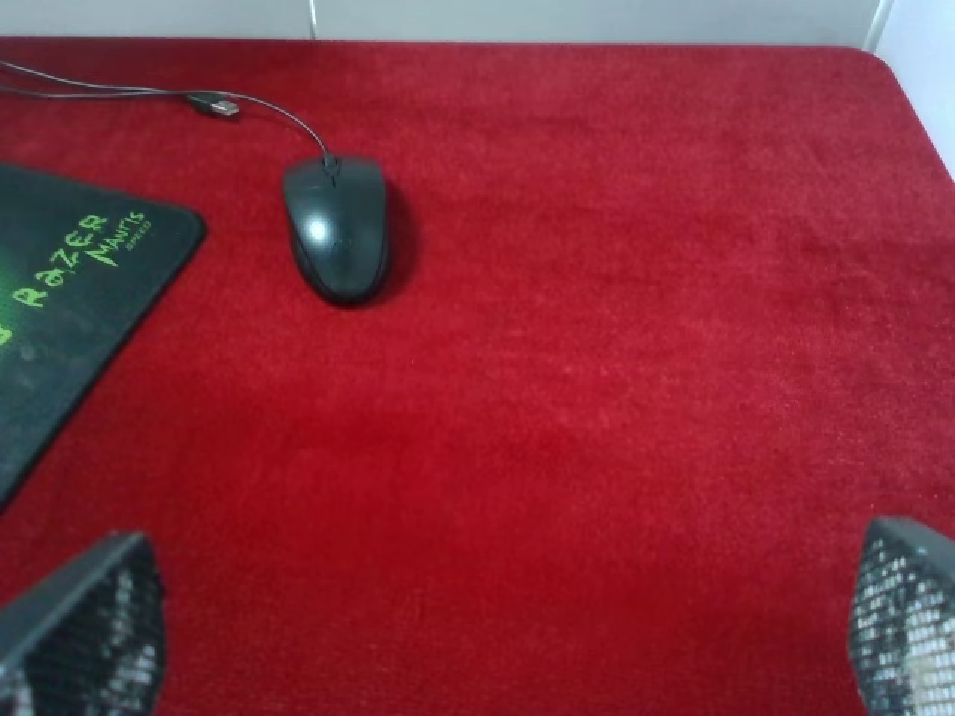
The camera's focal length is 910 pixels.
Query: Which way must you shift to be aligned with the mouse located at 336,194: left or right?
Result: Left.
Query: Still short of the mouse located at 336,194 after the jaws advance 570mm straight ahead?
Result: No.
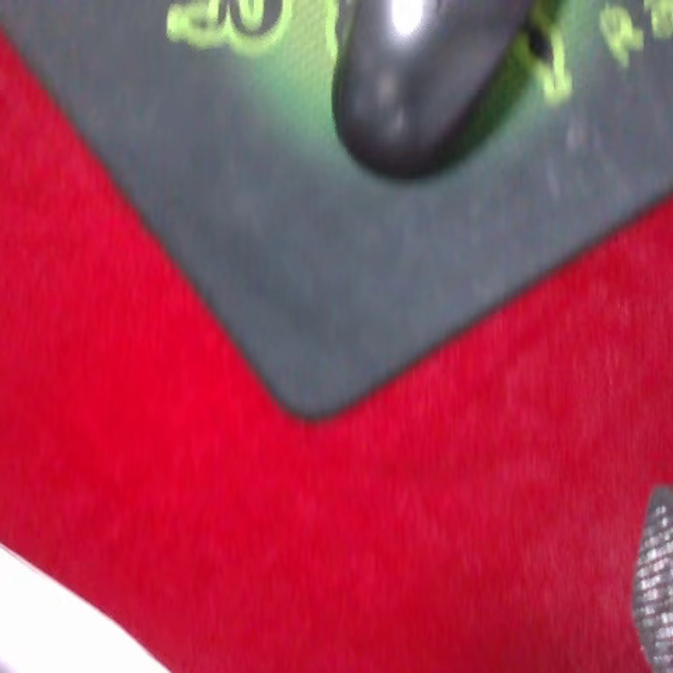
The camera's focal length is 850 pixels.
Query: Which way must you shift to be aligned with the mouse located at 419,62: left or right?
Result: Right.
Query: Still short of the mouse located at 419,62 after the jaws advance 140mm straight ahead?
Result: Yes.
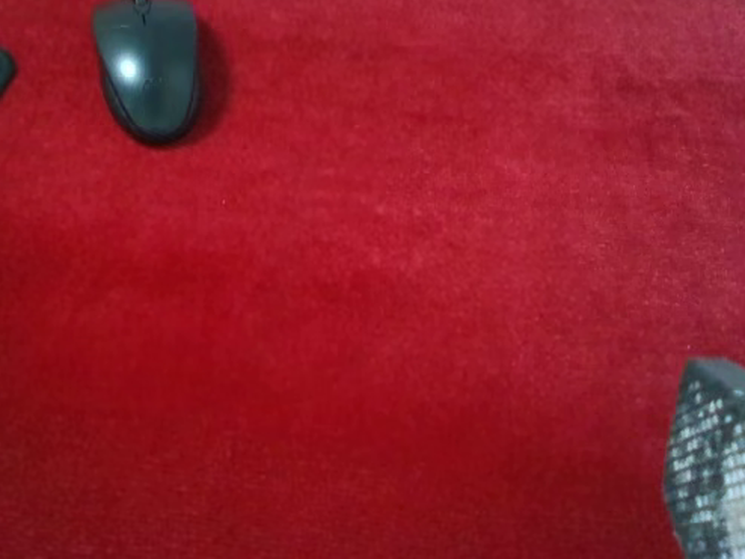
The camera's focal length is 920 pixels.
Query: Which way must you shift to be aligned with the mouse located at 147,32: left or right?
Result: Left.
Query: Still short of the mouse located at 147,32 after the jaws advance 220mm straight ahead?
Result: Yes.
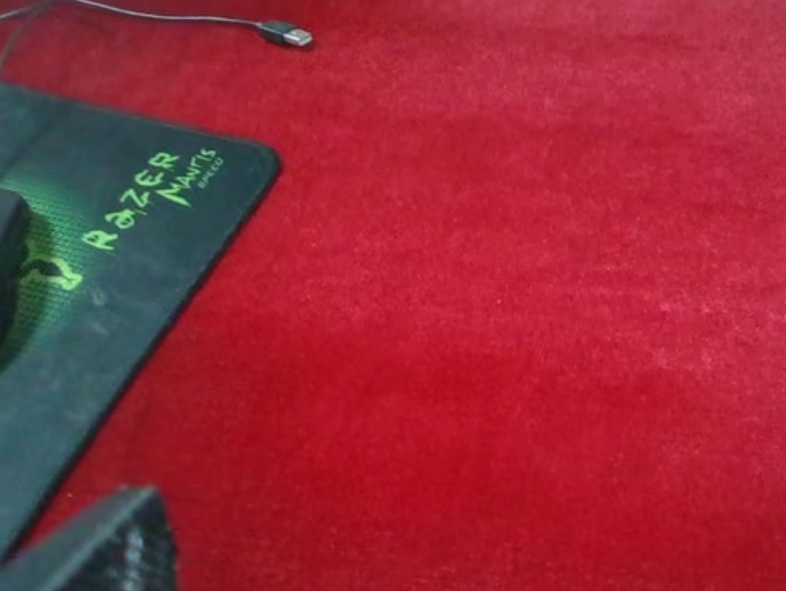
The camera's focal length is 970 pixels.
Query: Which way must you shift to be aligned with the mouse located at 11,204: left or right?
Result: Left.
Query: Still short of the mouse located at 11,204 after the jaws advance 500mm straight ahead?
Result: No.
